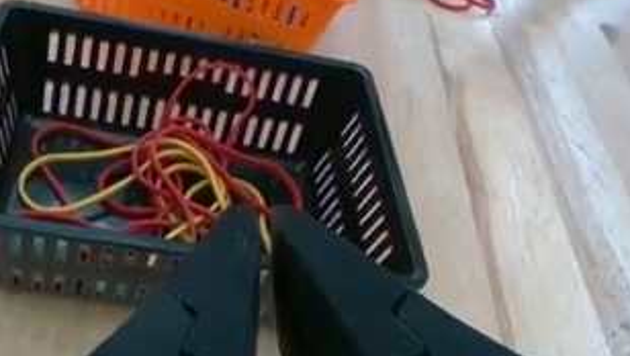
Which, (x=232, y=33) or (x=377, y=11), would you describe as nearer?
(x=232, y=33)

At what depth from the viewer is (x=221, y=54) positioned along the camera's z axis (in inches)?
10.98

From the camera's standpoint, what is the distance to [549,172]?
38.5cm

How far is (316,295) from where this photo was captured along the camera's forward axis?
3.19 inches

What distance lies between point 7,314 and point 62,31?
114mm

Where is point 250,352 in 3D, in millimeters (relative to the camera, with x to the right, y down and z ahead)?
(-6, 17, 65)

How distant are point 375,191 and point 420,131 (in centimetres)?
12.4

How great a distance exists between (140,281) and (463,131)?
22.7 cm

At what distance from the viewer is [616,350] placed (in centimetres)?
31.0

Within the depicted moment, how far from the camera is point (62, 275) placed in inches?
8.57

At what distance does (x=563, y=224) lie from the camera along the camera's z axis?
0.358 m

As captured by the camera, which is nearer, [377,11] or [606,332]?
[606,332]

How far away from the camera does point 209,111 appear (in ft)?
0.968

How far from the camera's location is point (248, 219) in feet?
0.328

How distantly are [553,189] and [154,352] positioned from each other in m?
0.344

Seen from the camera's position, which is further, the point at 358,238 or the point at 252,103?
the point at 252,103

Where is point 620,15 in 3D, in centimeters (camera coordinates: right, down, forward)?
(24.4, -13.3, 57.3)
